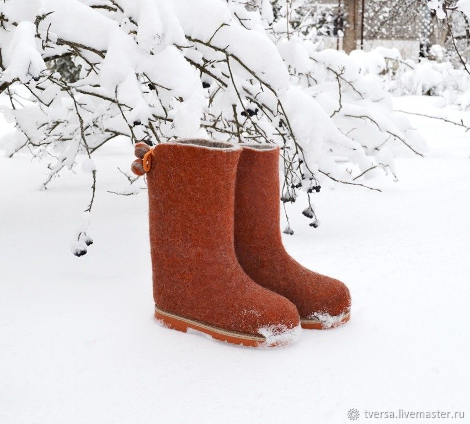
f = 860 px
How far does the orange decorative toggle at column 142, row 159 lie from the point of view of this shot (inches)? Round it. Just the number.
56
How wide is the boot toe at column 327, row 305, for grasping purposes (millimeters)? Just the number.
95
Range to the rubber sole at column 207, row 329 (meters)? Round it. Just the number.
1.39
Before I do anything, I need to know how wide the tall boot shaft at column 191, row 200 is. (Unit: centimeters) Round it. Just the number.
13
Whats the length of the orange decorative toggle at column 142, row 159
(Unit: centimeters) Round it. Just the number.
6
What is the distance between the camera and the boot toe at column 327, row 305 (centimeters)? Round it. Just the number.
142
